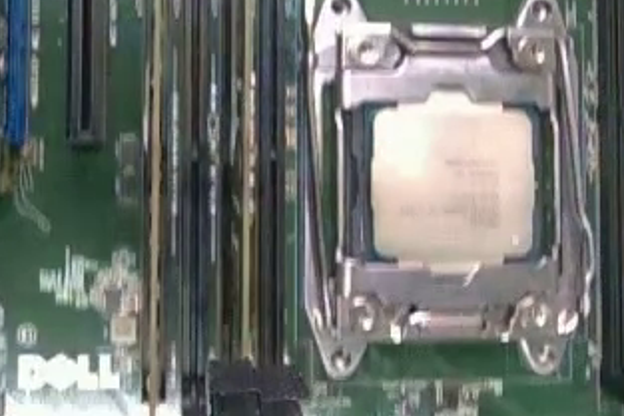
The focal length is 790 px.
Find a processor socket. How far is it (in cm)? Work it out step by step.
Pixel: (443, 223)
Edges: (443, 26), (449, 339)
Apparent size = √((449 - 443)² + (339 - 26)²) = 313 px
Physical size ≈ 8.3 cm
Depth = focal length × physical size / apparent size = 790 × 8.3 / 313 = 20.9 cm
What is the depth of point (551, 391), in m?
0.213
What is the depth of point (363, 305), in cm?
20.7
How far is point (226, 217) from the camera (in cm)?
20.8
